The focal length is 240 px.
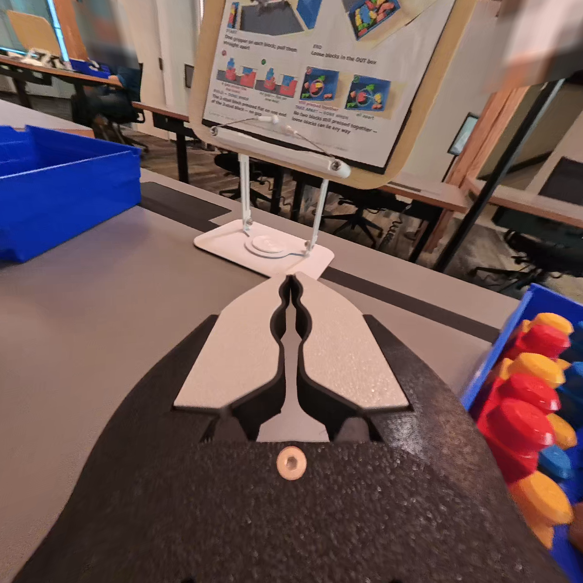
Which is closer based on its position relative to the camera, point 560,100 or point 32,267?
point 32,267

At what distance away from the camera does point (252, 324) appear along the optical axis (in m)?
0.091

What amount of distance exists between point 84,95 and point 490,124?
12.448ft

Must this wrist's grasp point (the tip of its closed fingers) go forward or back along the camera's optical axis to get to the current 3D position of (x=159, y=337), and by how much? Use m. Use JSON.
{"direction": "forward", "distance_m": 0.113}

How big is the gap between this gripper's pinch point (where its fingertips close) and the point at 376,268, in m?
0.373

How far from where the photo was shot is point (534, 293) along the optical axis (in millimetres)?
287

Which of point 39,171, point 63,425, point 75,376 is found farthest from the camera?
point 39,171

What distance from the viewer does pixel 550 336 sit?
8.46 inches

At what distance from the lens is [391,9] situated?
26.9 cm

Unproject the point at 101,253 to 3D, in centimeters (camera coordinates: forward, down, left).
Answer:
(35.3, -5.4, 27.5)

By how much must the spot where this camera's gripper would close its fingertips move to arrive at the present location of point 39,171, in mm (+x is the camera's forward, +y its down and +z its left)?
(144, -133, 297)

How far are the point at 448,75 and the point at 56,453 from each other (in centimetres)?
735.4

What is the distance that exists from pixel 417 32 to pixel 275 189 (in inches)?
74.64

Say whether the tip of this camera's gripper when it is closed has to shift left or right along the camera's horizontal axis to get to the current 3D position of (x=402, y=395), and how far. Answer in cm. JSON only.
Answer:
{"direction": "right", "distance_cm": 3.0}

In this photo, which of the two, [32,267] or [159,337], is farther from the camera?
[32,267]

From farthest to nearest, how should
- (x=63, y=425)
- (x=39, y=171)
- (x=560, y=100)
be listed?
(x=560, y=100), (x=39, y=171), (x=63, y=425)

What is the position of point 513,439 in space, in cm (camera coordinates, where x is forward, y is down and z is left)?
(14.0, 8.4, -12.6)

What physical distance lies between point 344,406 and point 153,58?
19.979 ft

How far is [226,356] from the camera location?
7.8 cm

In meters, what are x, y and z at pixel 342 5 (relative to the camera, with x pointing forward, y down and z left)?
(0.285, -0.333, -0.059)

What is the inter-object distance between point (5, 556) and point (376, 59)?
0.500m

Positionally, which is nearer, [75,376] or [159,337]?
[75,376]

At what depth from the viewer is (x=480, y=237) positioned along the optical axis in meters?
3.342

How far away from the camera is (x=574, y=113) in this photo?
13.731ft

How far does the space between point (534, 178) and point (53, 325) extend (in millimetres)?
6952

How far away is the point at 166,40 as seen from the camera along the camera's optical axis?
3.881 metres

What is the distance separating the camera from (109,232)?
40.4 cm
